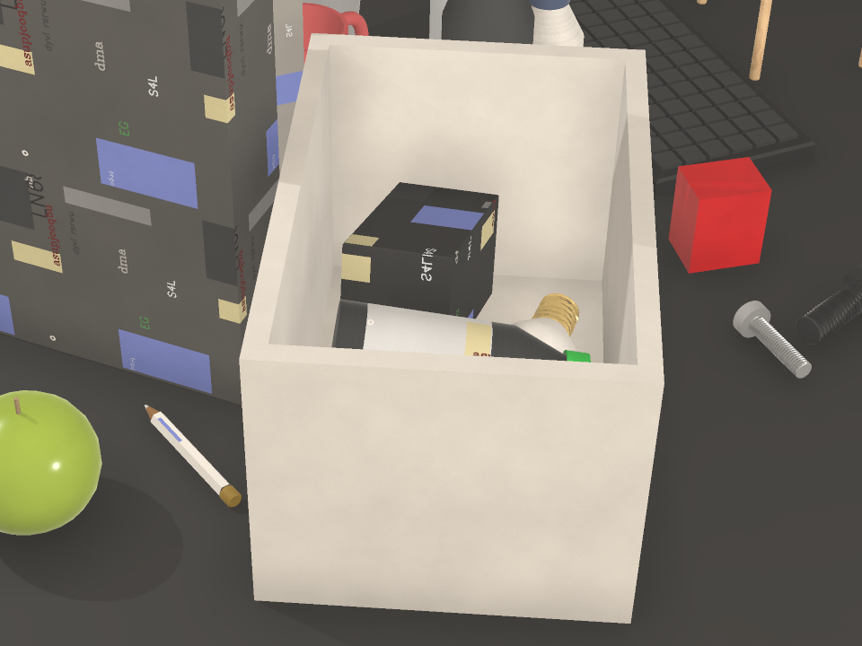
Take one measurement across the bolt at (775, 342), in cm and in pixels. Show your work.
True size ≈ 6.1 cm
Opposite edges: (740, 307), (807, 374)
Size in pixels = sqrt((807 - 740)^2 + (374 - 307)^2) = 95 px
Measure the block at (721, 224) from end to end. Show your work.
True size ≈ 7.0 cm
Opposite edges: (713, 161), (727, 266)
Size in pixels = sqrt((727 - 713)^2 + (266 - 161)^2) = 106 px
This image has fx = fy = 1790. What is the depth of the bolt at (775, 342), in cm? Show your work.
Depth = focal length * true size / size in pixels = 1790 * 6.1 / 95 = 114.9 cm
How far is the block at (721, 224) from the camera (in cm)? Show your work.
Depth = focal length * true size / size in pixels = 1790 * 7.0 / 106 = 118.2 cm
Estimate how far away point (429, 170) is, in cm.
111.8
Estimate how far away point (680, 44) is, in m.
1.373
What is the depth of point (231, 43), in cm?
91.9
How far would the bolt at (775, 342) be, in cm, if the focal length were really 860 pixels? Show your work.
Depth = focal length * true size / size in pixels = 860 * 6.1 / 95 = 55.2 cm
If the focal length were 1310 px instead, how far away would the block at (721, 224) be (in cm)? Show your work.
Depth = focal length * true size / size in pixels = 1310 * 7.0 / 106 = 86.5 cm
